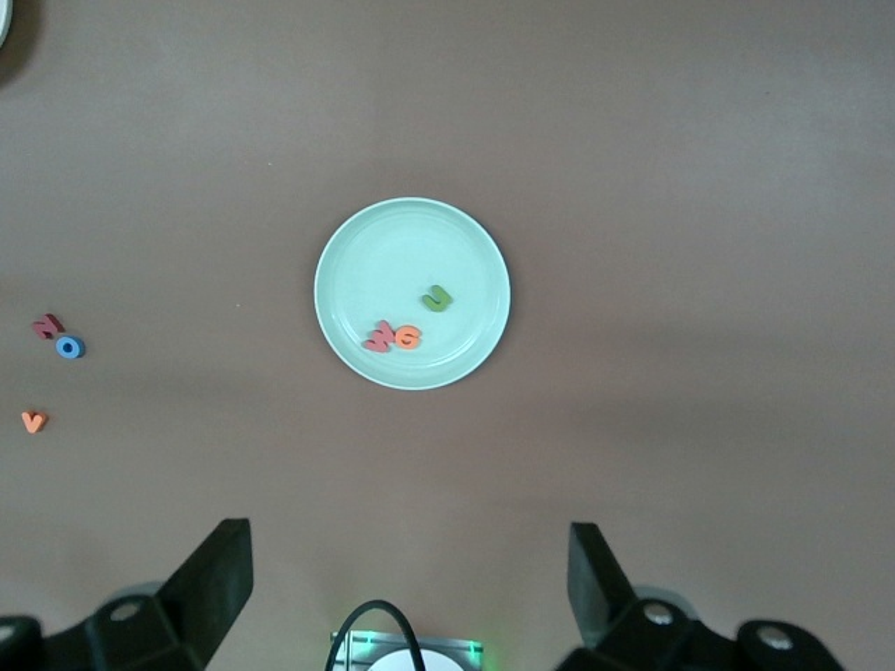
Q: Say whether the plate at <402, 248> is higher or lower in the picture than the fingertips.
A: higher
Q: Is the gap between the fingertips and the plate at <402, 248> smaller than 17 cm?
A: no
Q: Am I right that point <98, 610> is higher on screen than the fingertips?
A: no
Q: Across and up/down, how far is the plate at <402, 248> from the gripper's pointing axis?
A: 3.5 cm to the left, 10.5 cm up
